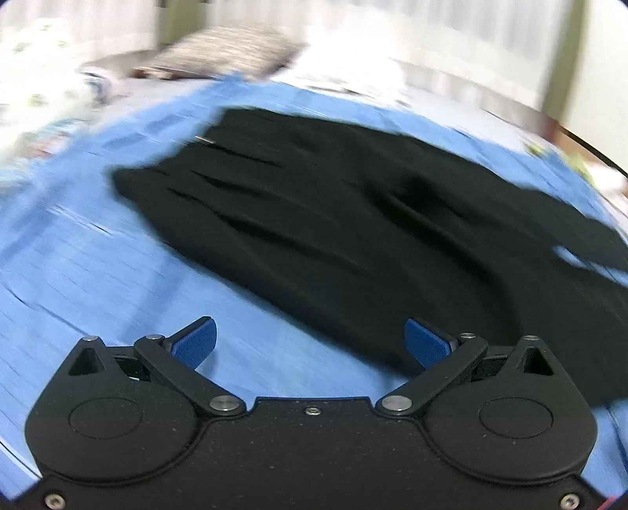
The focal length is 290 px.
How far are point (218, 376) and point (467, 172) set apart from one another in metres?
0.472

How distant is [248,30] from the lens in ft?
3.166

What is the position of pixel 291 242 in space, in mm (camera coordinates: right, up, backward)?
(-18, 3, -238)

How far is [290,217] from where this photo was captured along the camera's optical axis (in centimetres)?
26.6

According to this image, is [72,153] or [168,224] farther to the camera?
[72,153]

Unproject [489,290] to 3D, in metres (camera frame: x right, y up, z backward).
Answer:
(0.158, -0.040, -0.227)

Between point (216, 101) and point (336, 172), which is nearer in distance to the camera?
point (336, 172)

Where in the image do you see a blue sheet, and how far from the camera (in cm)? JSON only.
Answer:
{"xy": [98, 283], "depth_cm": 18.0}

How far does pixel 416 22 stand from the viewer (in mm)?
1126

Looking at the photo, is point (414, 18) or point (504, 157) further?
point (414, 18)

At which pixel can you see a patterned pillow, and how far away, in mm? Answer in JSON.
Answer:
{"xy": [224, 51], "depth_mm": 840}

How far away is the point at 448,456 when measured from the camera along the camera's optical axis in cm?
4.0

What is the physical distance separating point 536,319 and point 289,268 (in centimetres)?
23.0

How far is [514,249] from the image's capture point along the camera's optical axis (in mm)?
285

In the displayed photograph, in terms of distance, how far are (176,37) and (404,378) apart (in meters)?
1.800

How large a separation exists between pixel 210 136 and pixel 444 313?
37.4cm

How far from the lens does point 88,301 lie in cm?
16.6

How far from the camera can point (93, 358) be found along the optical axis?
72 mm

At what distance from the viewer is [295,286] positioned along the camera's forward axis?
206mm
